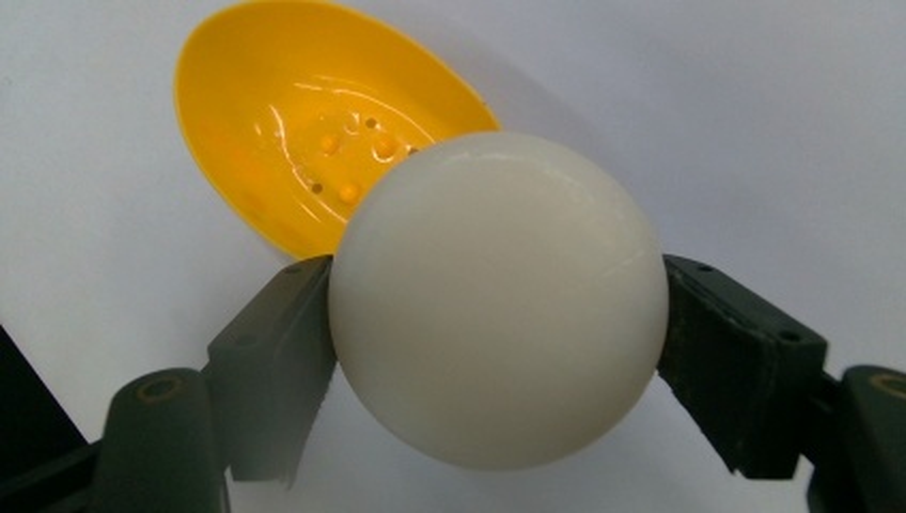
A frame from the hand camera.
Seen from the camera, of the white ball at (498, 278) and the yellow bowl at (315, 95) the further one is the yellow bowl.
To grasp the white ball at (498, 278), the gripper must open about 5.8 cm.
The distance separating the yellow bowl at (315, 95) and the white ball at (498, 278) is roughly 12.8 cm.
